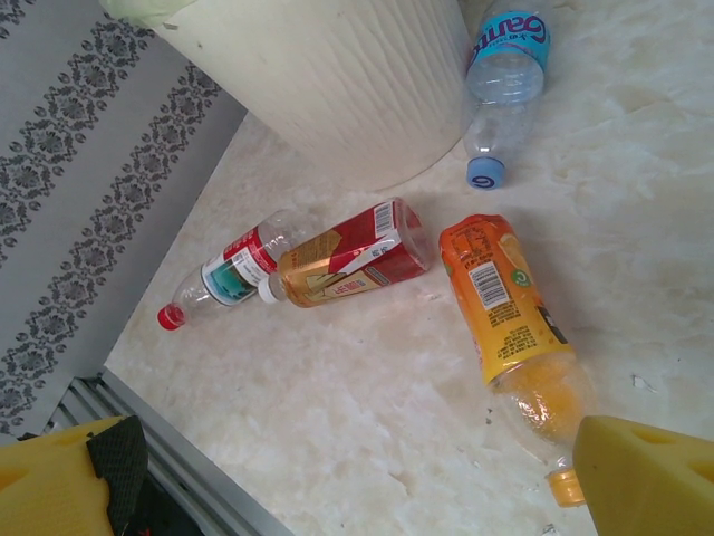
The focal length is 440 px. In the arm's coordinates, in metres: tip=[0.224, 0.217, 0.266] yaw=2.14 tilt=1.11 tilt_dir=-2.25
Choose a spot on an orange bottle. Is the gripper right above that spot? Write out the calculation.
Orange bottle: at (502, 303)
Where the gripper would land: (565, 503)
Gap right in the picture ≈ -0.008 m
Gap up in the picture ≈ 0.121 m
Picture right, in the arm's axes = (cos(yaw), sin(yaw)) = (cos(2.14), sin(2.14)) = (-0.539, 0.842)
Picture up, in the arm's axes = (-sin(yaw), cos(yaw)) = (-0.842, -0.539)
Move = gap right × picture right + gap up × picture up = -0.008 × (-0.539, 0.842) + 0.121 × (-0.842, -0.539) = (-0.098, -0.072) m
Goal = tip + move = (0.224, 0.217) + (-0.098, -0.072) = (0.126, 0.145) m
Length of the move = √((-0.098)² + (-0.072)²) = 0.122 m
Lined up (within 0.02 m)? 0.122 ≥ 0.02, so no
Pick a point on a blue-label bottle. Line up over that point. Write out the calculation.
Blue-label bottle: at (504, 67)
Where the gripper would land: (565, 503)
Gap right in the picture ≈ 0.038 m, ignoring height (the point only appears left of the landing spot because of the viewpoint)
Gap up in the picture ≈ 0.346 m
Picture right, in the arm's axes = (cos(yaw), sin(yaw)) = (cos(2.14), sin(2.14)) = (-0.539, 0.842)
Picture up, in the arm's axes = (-sin(yaw), cos(yaw)) = (-0.842, -0.539)
Move = gap right × picture right + gap up × picture up = 0.038 × (-0.539, 0.842) + 0.346 × (-0.842, -0.539) = (-0.312, -0.154) m
Goal = tip + move = (0.224, 0.217) + (-0.312, -0.154) = (-0.088, 0.063) m
Length of the move = √((-0.312)² + (-0.154)²) = 0.348 m
Lined up before moving (within 0.02 m)? 0.348 ≥ 0.02, so no
